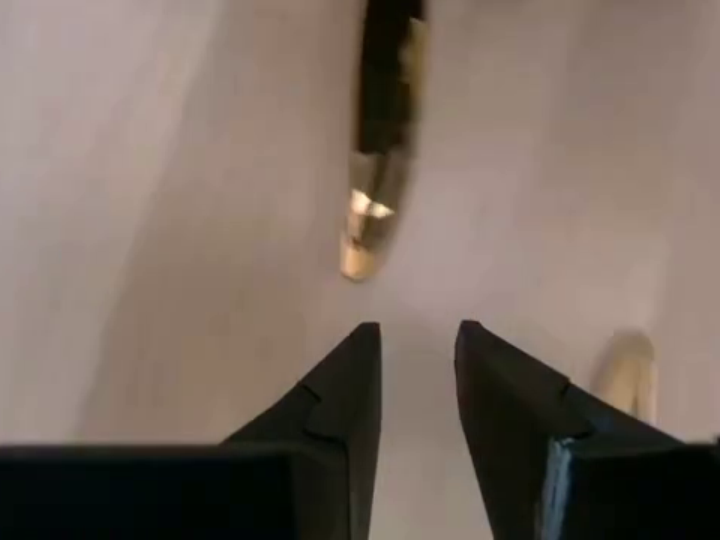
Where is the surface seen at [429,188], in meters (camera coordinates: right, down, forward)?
(0.019, -0.022, 0.132)

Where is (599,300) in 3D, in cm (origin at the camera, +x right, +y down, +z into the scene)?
(6.8, 0.9, 13.6)

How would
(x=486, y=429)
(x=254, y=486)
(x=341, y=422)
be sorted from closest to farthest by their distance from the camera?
(x=254, y=486)
(x=341, y=422)
(x=486, y=429)

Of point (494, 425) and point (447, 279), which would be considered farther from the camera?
point (447, 279)

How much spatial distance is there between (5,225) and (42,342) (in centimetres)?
3.0

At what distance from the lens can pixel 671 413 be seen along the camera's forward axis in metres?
0.137

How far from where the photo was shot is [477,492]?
13.1 cm

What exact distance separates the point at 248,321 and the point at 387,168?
55 mm

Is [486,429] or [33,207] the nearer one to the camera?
[486,429]

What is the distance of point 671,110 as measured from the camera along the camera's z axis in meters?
0.140

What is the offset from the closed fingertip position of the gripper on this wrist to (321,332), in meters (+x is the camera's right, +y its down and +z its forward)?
(-0.023, -0.002, 0.019)

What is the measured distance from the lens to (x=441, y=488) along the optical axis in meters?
0.130

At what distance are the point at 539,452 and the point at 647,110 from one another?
4.73 inches

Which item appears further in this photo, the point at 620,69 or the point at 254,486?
the point at 620,69

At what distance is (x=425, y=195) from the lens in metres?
0.132

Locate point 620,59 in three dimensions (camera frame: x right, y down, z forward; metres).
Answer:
(0.076, -0.062, 0.139)

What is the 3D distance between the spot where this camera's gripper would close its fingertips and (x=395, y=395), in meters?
0.026

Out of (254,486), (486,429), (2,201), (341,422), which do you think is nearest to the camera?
(254,486)

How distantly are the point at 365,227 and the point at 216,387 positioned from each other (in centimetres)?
5.6

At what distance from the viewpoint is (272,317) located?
12.7 centimetres

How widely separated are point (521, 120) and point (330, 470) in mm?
115

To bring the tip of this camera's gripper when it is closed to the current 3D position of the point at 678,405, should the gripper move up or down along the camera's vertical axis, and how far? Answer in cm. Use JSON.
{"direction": "down", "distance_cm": 2.1}

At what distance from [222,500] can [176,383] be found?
9.7 cm

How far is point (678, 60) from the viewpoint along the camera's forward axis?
14.1 cm

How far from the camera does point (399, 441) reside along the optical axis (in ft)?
0.424

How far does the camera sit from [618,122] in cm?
13.8

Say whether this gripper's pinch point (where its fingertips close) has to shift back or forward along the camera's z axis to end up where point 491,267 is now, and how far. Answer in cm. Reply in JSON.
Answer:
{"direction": "forward", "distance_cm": 2.4}
